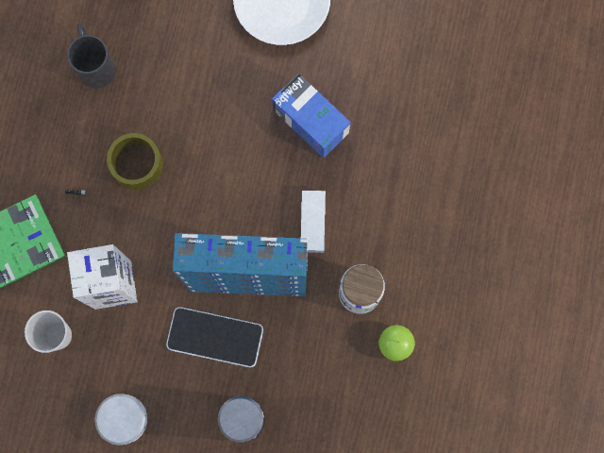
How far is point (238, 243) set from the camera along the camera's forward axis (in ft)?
5.725

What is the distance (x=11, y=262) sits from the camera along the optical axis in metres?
2.017

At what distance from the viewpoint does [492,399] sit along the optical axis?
1983 mm

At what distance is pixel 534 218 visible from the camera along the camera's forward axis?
2036mm

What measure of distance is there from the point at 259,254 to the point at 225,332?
299mm

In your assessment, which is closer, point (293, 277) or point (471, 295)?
point (293, 277)

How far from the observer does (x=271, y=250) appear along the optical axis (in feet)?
5.718

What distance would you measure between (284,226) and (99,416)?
45.4 centimetres

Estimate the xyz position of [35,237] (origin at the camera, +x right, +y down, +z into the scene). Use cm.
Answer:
(-46.7, 1.9, 202.5)

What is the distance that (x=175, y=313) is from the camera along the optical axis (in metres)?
2.002

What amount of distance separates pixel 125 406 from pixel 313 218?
0.453 m

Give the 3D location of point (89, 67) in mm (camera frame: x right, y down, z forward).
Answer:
(-383, -286, 2082)

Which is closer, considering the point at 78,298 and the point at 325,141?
the point at 78,298

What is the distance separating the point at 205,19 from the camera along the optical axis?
2.101 meters

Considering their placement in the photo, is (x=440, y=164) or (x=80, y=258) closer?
(x=80, y=258)

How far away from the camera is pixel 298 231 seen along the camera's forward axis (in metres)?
2.034

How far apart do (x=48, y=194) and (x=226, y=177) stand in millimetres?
315
